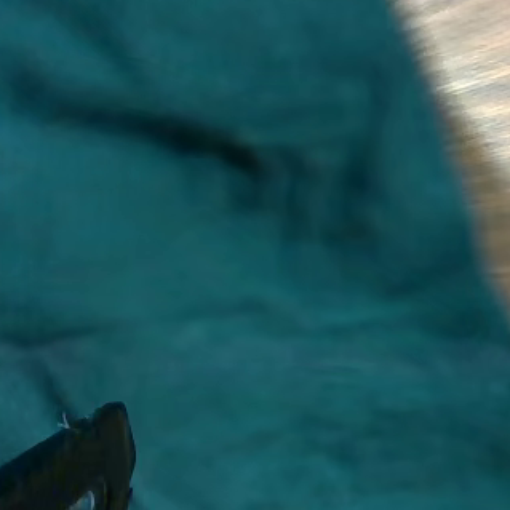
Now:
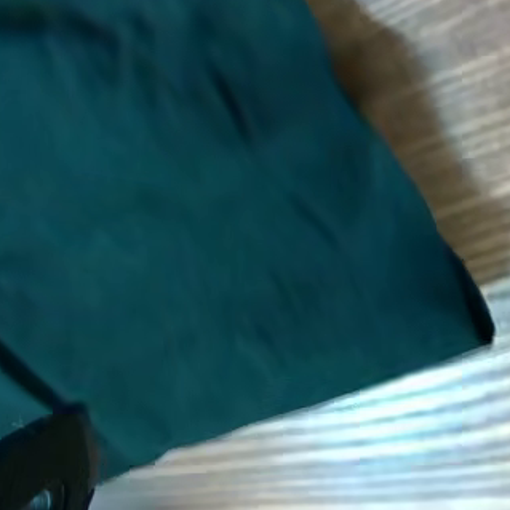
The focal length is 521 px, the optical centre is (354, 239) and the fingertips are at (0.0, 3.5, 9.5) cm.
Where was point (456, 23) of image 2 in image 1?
out of view
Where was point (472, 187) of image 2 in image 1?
out of view
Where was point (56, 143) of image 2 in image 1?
[184, 242]
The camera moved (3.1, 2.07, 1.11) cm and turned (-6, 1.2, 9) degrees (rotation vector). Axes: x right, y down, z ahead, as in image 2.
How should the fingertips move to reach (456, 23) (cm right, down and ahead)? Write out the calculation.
Match in image 1: out of view, so can't triangulate
Depth ≈ 11.3 cm
Right of the camera = (x − centre x) × depth / focal length = (456 − 354) × 11.3 / 521 = 2.2 cm
Down from the camera = (y − centre y) × depth / focal length = (23 − 239) × 11.3 / 521 = -4.7 cm
From the fingertips = (right, down, depth) − fingertips = (2.2, -4.7, 11.3) − (0.0, 3.5, 9.5) = (2.2, -8.2, 1.8) cm
Would the fingertips close on that exact spot? no
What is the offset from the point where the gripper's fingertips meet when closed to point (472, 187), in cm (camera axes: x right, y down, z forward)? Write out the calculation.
Match in image 1: out of view, so can't triangulate
Depth ≈ 12.9 cm
Right of the camera = (x − centre x) × depth / focal length = (472 − 354) × 12.9 / 521 = 2.9 cm
Down from the camera = (y − centre y) × depth / focal length = (187 − 239) × 12.9 / 521 = -1.3 cm
From the fingertips = (right, down, depth) − fingertips = (2.9, -1.3, 12.9) − (0.0, 3.5, 9.5) = (2.9, -4.8, 3.4) cm
Would the fingertips close on that exact spot? no
